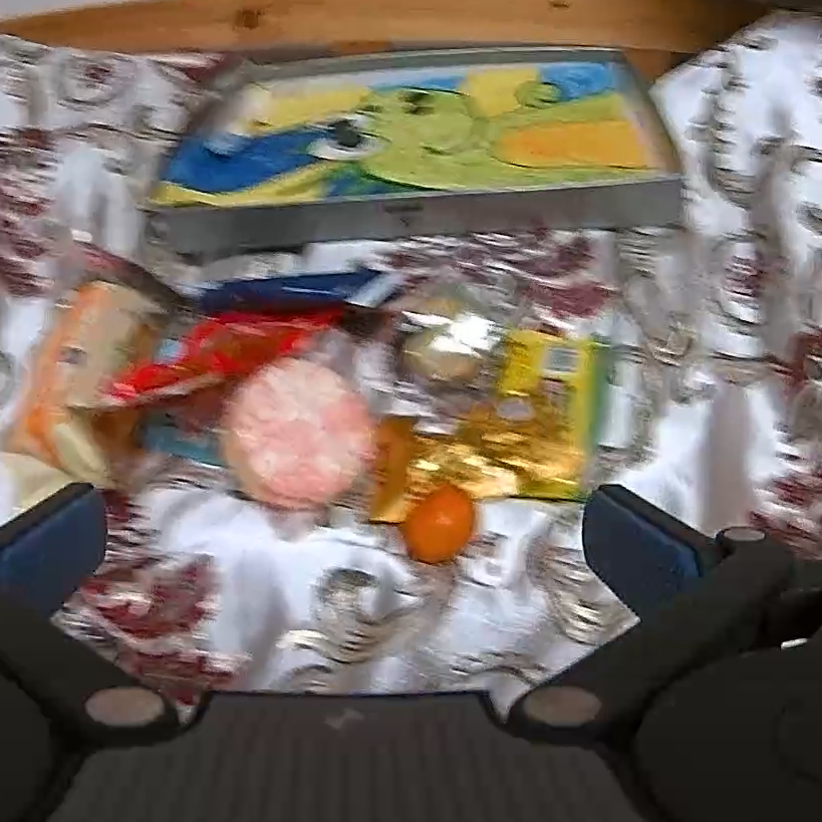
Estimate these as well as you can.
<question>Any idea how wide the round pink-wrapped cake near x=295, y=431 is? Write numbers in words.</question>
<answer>Seventy-five millimetres.</answer>
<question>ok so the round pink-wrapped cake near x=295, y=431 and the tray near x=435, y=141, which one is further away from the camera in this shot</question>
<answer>The tray.</answer>
